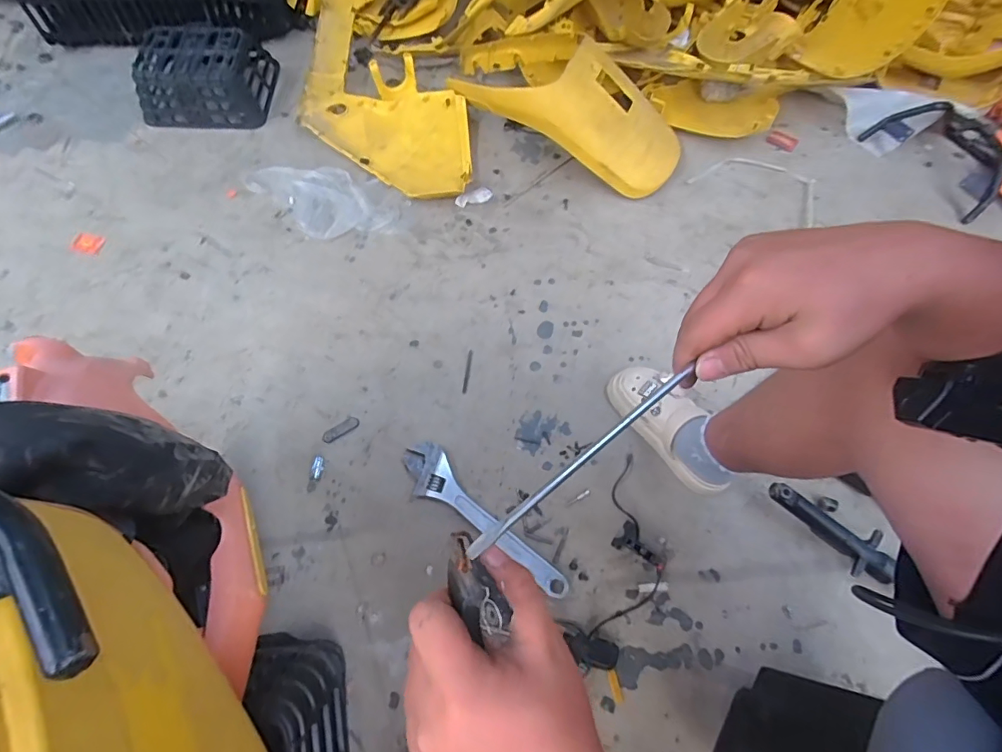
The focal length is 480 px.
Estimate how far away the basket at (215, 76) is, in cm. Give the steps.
Edges: (132, 75), (278, 75)
True span parallel to the image plane: about 37.3 cm
Apparent span = 278 - 132 = 146 px
Distance = focal length * true span / apparent span = 480 * 37.3 / 146 = 122.6 cm
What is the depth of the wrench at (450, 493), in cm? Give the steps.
Edges: (410, 448), (555, 599)
True span parallel to the image plane: about 35.2 cm
Apparent span = sqrt((555 - 410)^2 + (599 - 448)^2) = 209 px
Distance = focal length * true span / apparent span = 480 * 35.2 / 209 = 80.8 cm
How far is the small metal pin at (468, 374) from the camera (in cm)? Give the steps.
Edges: (471, 349), (464, 394)
True span parallel to the image plane: about 9.0 cm
Apparent span = sqrt((471 - 464)^2 + (394 - 349)^2) = 46 px
Distance = focal length * true span / apparent span = 480 * 9.0 / 46 = 93.9 cm
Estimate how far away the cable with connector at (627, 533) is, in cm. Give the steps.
Edges: (627, 454), (599, 632)
True span parallel to the image plane: about 29.9 cm
Apparent span = sqrt((627 - 599)^2 + (632 - 454)^2) = 180 px
Distance = focal length * true span / apparent span = 480 * 29.9 / 180 = 79.7 cm
